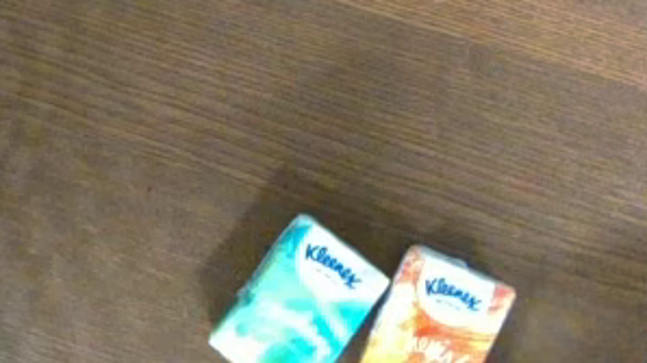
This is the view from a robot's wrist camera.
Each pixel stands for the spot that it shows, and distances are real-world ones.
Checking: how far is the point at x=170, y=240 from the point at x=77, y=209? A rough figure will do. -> 5 centimeters.
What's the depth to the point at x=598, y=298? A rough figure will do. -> 36 centimeters.
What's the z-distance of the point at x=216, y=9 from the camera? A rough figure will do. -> 36 centimeters.
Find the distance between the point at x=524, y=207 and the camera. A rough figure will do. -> 36 centimeters.
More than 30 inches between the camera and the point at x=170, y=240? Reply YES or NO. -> NO.
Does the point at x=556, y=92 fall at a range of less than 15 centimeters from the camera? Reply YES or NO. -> NO.
